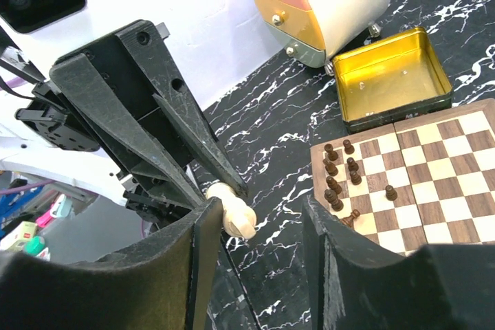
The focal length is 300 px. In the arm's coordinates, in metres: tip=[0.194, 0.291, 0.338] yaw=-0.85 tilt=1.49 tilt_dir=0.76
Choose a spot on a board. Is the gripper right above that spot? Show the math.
Board: pixel (448, 155)
Spot straight below the gripper: (373, 307)
Offset right in the image ≈ 0.144 m
Offset up in the image ≈ 0.182 m
Image right, in the arm's axes = (cos(yaw), sin(yaw)) = (cos(-0.85), sin(-0.85)) = (0.660, -0.751)
Image up, in the arm's axes = (-sin(yaw), cos(yaw)) = (0.751, 0.660)
Move = offset right · image right + offset up · image up = 0.144 · (0.660, -0.751) + 0.182 · (0.751, 0.660) = (0.232, 0.012) m
Target = tip + move = (0.194, 0.291) + (0.232, 0.012) = (0.426, 0.303) m
Distance to move = √(0.232² + 0.012²) = 0.232 m
Lined up (within 0.02 m)? 0.232 ≥ 0.02, so no
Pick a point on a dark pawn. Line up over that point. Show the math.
Dark pawn: pixel (333, 185)
Spot straight below the gripper: (373, 307)
Offset right in the image ≈ -0.020 m
Offset up in the image ≈ 0.161 m
Image right, in the arm's axes = (cos(yaw), sin(yaw)) = (cos(-0.85), sin(-0.85)) = (0.660, -0.751)
Image up, in the arm's axes = (-sin(yaw), cos(yaw)) = (0.751, 0.660)
Move = offset right · image right + offset up · image up = -0.020 · (0.660, -0.751) + 0.161 · (0.751, 0.660) = (0.108, 0.121) m
Target = tip + move = (0.194, 0.291) + (0.108, 0.121) = (0.302, 0.412) m
Distance to move = √(0.108² + 0.121²) = 0.162 m
Already lined up (within 0.02 m)? 0.162 ≥ 0.02, so no
